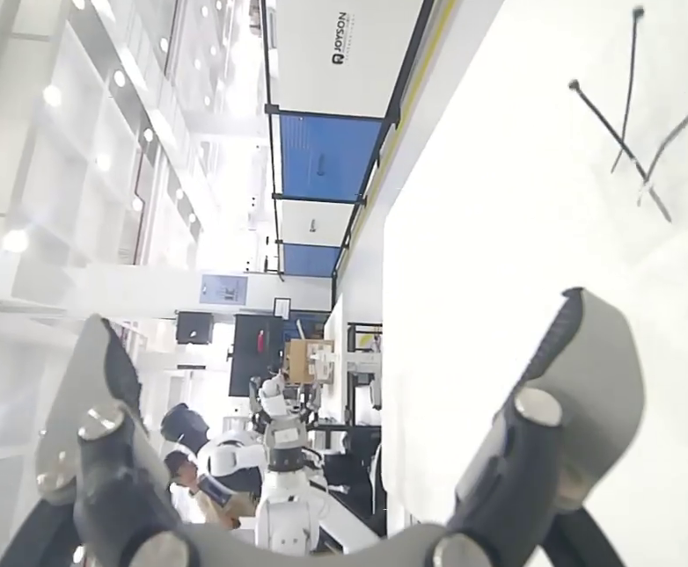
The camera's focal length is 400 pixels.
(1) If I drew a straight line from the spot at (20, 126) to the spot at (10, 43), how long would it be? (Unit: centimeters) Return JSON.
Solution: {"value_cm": 69.4}
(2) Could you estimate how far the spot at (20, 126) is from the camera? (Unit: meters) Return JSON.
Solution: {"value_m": 3.273}
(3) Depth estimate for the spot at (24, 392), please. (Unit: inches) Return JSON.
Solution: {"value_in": 143.6}
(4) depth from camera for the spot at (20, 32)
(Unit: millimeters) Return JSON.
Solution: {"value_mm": 3269}
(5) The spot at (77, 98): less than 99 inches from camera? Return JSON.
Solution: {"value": false}
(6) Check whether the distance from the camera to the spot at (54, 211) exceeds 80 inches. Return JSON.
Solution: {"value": true}
